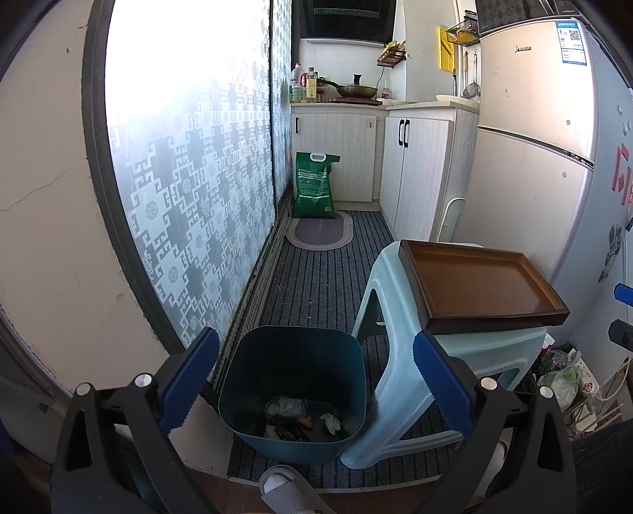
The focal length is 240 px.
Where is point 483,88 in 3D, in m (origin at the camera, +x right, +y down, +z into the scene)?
(0.464, -0.472, 0.408)

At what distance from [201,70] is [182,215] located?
306mm

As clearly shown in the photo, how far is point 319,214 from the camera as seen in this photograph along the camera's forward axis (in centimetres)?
150.9

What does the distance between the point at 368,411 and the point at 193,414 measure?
0.963 feet

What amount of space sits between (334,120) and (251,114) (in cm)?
80.9

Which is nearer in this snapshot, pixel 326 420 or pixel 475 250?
pixel 475 250

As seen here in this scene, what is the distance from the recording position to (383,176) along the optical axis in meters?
1.421

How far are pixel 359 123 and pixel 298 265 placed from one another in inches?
37.59

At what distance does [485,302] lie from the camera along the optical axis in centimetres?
27.1

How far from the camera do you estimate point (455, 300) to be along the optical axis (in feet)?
0.910

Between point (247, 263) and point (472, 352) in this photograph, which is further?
point (247, 263)

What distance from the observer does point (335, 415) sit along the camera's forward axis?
0.522 metres

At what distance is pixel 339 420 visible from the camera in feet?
1.642

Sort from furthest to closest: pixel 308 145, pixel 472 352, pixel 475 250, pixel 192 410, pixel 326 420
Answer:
pixel 308 145, pixel 326 420, pixel 475 250, pixel 192 410, pixel 472 352

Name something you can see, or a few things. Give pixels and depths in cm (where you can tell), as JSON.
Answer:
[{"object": "brown wooden tray", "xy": [475, 286], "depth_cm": 29.9}, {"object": "patterned frosted glass door", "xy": [190, 178]}, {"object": "pale green plastic stool", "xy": [399, 379], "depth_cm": 26.6}, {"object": "dark teal trash bin", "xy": [294, 392], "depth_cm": 55.4}, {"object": "fridge", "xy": [530, 150]}, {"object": "green sack", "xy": [314, 185], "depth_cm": 145.4}]

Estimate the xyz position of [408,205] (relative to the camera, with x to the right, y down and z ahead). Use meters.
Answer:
(0.412, -0.243, 0.978)

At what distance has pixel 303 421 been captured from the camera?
1.644ft

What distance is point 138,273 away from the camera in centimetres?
25.4
